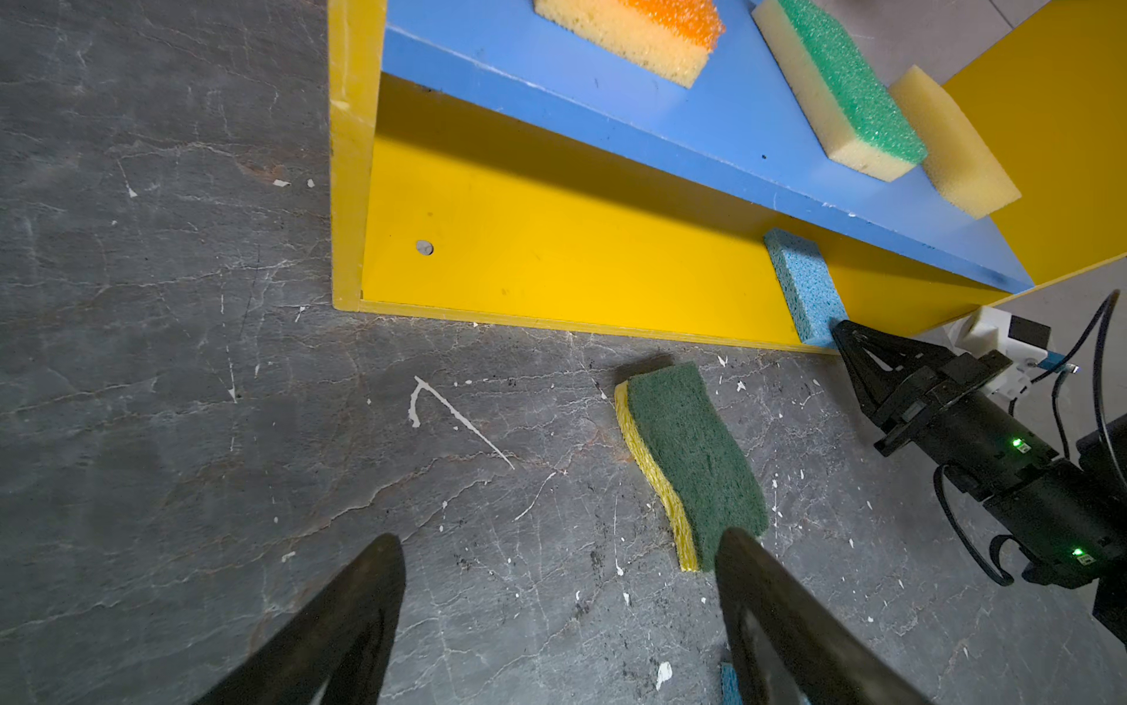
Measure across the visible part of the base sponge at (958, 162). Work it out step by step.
Physical size ≈ 12.0 cm
Endpoints: (899, 79), (993, 211)
Size in pixels = √((993 - 899)² + (211 - 79)²) = 162 px
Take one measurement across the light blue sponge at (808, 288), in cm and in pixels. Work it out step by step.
Physical size ≈ 12.2 cm
Endpoints: (788, 232), (830, 347)
Size in pixels = √((830 - 788)² + (347 - 232)²) = 122 px
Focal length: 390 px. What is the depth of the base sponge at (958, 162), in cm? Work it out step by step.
Depth = focal length × physical size / size in pixels = 390 × 12.0 / 162 = 28.9 cm
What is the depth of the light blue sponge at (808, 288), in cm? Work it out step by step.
Depth = focal length × physical size / size in pixels = 390 × 12.2 / 122 = 39.0 cm
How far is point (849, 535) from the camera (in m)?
0.316
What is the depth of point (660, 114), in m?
0.144
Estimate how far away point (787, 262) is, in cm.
39.1
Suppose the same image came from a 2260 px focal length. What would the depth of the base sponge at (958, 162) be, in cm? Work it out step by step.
Depth = focal length × physical size / size in pixels = 2260 × 12.0 / 162 = 167.4 cm
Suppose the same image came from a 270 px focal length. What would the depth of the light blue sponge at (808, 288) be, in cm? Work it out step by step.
Depth = focal length × physical size / size in pixels = 270 × 12.2 / 122 = 27.0 cm
